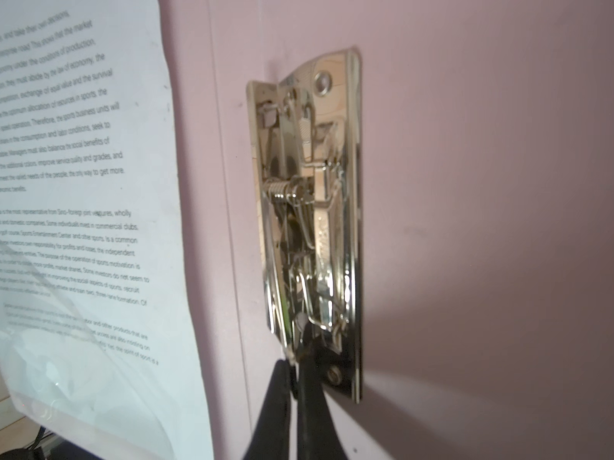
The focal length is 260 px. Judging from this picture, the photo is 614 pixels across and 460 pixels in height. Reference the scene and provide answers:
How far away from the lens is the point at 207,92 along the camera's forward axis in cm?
8.8

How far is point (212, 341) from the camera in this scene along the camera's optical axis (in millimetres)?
119

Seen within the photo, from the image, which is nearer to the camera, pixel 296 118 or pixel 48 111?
pixel 296 118

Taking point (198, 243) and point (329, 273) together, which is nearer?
point (329, 273)

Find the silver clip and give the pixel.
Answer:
(307, 222)

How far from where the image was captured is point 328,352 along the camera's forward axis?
0.088 m

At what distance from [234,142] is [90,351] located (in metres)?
0.166

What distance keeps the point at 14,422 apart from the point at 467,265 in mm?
903

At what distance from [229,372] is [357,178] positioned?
0.105m

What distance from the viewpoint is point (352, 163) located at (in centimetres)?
6.9

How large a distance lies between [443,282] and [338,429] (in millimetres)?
68

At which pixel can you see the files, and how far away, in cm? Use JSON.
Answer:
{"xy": [56, 199], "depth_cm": 13.0}

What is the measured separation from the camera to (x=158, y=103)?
3.82 inches

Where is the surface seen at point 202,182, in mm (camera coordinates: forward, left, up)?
(97, 41, 17)

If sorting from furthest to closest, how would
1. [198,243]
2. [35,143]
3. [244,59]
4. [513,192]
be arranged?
[35,143], [198,243], [244,59], [513,192]

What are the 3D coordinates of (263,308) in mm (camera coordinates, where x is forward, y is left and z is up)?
(100, 18, -28)

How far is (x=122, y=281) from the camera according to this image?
12.9 centimetres

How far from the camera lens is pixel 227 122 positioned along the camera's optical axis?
0.086 metres

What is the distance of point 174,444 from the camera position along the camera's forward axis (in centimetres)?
15.2
